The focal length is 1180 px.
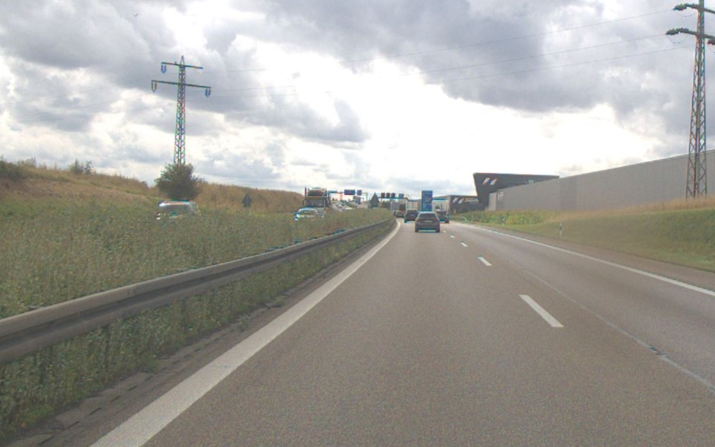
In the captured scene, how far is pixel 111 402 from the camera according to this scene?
9.76 meters

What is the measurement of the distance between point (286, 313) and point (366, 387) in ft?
24.7

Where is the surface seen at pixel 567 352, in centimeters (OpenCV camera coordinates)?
(230, 135, 1283)

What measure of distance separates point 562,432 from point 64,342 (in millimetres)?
3788

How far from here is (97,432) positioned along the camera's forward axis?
8.47 m

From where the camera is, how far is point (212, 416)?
8911 mm

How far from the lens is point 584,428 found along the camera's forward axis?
828 centimetres

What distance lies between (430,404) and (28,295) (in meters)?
3.12

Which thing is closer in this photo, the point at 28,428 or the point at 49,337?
the point at 28,428

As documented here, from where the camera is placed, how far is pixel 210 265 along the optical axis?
649 inches

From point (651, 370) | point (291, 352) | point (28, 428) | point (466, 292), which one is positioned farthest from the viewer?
point (466, 292)

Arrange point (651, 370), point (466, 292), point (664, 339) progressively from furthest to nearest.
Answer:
point (466, 292), point (664, 339), point (651, 370)

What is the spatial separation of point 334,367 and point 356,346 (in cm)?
182

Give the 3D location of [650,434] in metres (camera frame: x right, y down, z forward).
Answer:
(2.06, 1.41, 8.19)

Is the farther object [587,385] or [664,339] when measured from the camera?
[664,339]

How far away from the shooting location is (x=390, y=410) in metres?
9.10

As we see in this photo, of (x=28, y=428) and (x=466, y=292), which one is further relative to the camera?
(x=466, y=292)

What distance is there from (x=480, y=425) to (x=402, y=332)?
6.49 meters

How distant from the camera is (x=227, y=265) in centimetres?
1624

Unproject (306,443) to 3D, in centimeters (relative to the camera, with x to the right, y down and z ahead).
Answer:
(-33, 139, 789)

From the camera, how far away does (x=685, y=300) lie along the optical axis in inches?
812

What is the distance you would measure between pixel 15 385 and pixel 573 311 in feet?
38.0

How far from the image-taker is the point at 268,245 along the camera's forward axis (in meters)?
23.0
